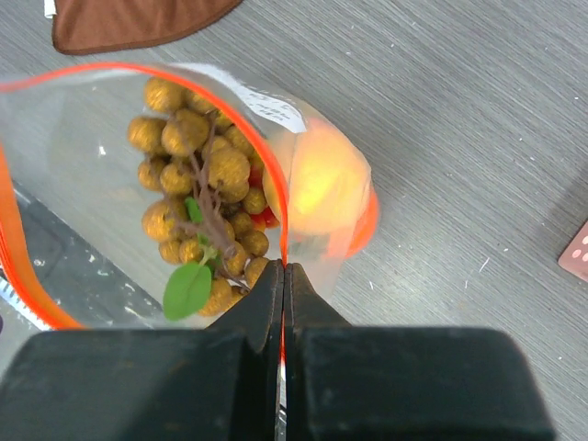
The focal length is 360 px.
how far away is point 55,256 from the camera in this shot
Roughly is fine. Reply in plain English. The depth of point 55,256 is 44 centimeters.
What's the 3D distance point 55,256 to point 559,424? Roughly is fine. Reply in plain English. The distance from point 55,256 to point 559,424 is 59 centimeters.
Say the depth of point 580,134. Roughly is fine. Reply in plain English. Seen from the camera, point 580,134 lies at a depth of 34 centimeters.
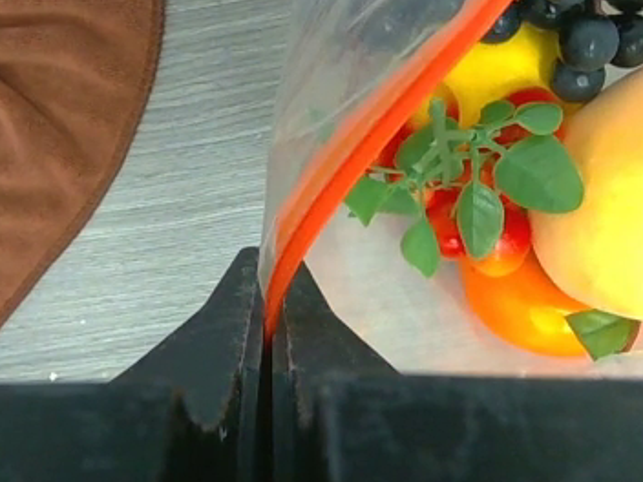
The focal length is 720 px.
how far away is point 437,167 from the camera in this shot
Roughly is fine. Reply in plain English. The depth of point 437,167 is 23 centimeters.
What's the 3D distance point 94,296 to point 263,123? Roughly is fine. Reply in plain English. The distance from point 94,296 to point 263,123 is 12 centimeters.
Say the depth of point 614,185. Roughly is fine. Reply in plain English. Seen from the camera, point 614,185 lies at a depth of 23 centimeters.
